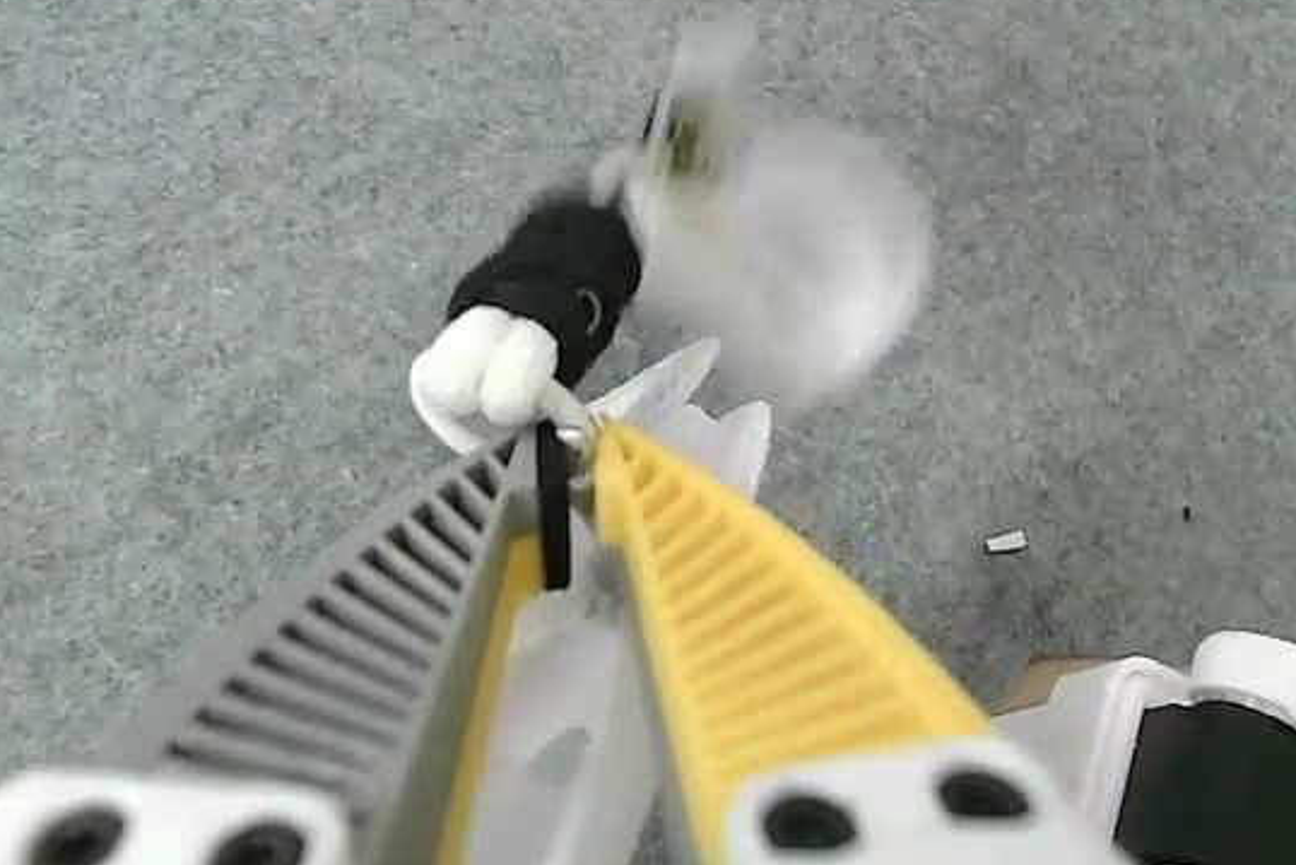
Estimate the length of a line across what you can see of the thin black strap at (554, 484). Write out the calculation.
Real size ~ 1.9 cm
Endpoints: (554, 425), (554, 591)
Apparent size = 591 - 425 = 166 px
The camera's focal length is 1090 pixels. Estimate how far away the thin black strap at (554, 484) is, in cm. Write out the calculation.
Depth = focal length * real size / apparent size = 1090 * 1.9 / 166 = 12.5 cm
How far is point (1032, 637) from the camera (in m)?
0.341
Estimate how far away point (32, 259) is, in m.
0.349
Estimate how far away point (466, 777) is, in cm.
9.4
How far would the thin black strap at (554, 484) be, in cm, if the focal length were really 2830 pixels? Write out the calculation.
Depth = focal length * real size / apparent size = 2830 * 1.9 / 166 = 32.4 cm
